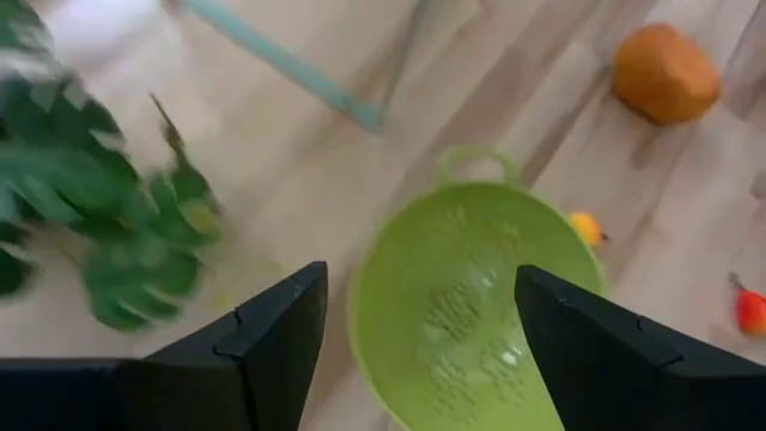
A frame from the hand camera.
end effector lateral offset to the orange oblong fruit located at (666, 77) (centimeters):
right: 21.6
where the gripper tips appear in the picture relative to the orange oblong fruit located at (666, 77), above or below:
below
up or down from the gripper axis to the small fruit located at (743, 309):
down
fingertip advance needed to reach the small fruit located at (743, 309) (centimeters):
17.0
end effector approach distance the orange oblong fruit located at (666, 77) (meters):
0.236
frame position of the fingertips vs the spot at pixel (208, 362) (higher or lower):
higher
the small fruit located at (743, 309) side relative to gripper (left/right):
right
